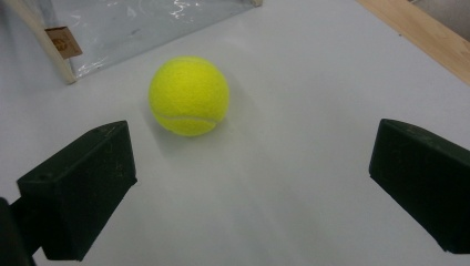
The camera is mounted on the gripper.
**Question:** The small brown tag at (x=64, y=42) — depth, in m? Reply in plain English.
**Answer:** The depth of the small brown tag at (x=64, y=42) is 0.217 meters.

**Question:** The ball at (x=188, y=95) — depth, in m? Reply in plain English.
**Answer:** The depth of the ball at (x=188, y=95) is 0.174 meters.

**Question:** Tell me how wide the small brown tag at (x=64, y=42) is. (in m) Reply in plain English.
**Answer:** Side to side, the width of the small brown tag at (x=64, y=42) is about 0.018 meters.

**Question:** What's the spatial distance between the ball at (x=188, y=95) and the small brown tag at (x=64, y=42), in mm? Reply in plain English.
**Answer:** The ball at (x=188, y=95) and the small brown tag at (x=64, y=42) are 139 millimeters apart.

